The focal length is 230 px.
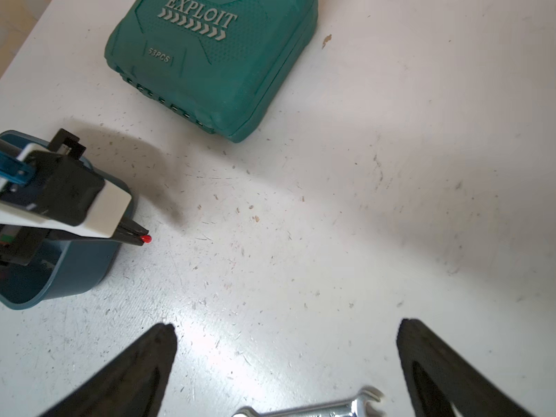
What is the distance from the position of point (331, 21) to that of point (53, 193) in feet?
1.07

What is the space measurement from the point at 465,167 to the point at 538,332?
130 millimetres

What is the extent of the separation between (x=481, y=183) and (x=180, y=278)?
0.32m

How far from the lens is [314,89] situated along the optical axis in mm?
273

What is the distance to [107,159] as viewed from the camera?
351 mm

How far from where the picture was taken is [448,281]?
0.649ft

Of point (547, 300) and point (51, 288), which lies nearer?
point (547, 300)

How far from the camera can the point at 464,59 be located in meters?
0.23

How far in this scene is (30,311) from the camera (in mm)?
331

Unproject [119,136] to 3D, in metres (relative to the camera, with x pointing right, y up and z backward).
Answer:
(-0.239, 0.101, -0.354)

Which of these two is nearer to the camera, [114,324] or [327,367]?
[327,367]

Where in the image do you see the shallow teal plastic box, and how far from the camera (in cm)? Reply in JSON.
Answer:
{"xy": [87, 267], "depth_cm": 27.0}

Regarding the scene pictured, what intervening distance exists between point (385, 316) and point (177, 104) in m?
0.30

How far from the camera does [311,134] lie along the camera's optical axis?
26.2 centimetres

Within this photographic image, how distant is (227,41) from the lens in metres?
0.26

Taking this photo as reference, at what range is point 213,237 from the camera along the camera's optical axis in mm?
271

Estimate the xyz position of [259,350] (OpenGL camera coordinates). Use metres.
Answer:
(-0.018, -0.129, -0.231)

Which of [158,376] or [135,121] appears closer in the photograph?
[158,376]
